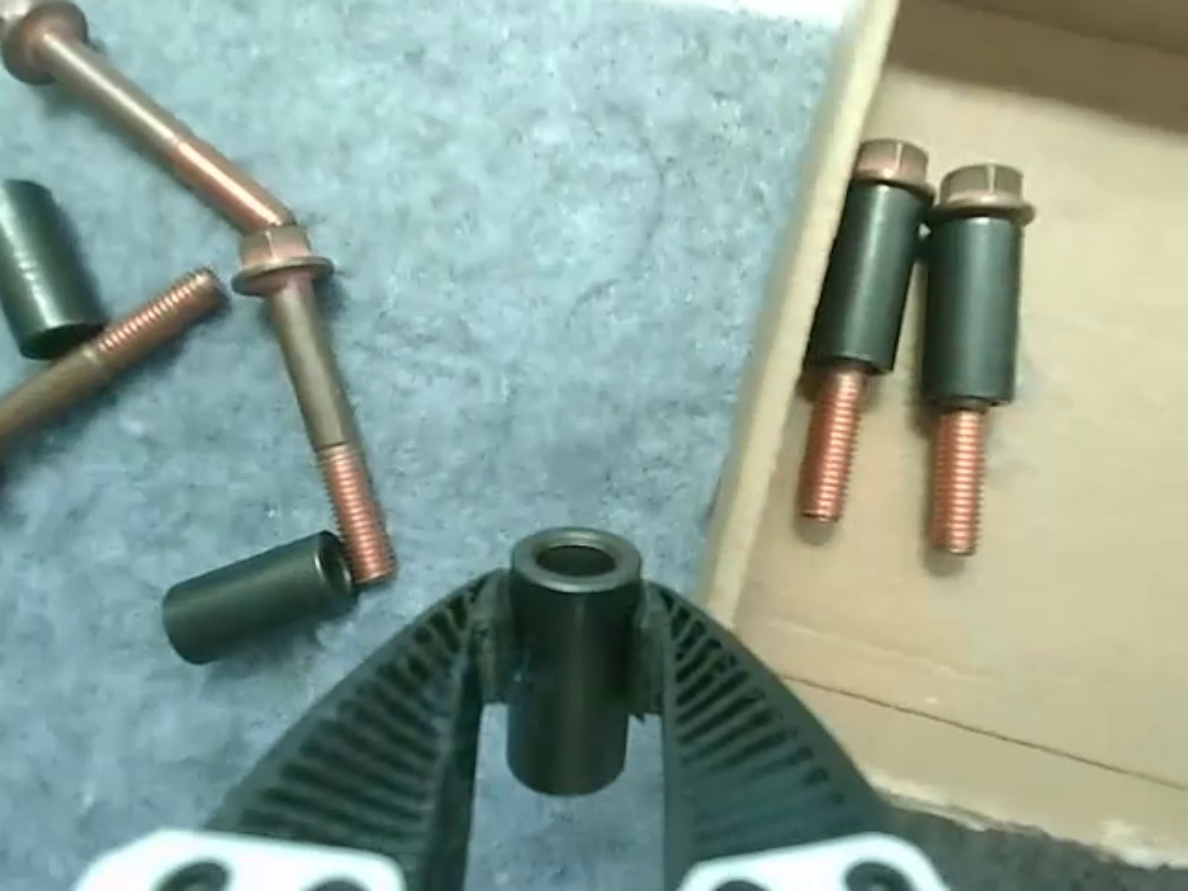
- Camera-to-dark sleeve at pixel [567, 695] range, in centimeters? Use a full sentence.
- The camera is 11 centimetres from the dark sleeve at pixel [567, 695].
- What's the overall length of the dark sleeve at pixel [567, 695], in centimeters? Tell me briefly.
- That's around 4 centimetres.
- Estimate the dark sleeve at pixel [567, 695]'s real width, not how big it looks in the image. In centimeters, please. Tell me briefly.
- roughly 2 centimetres
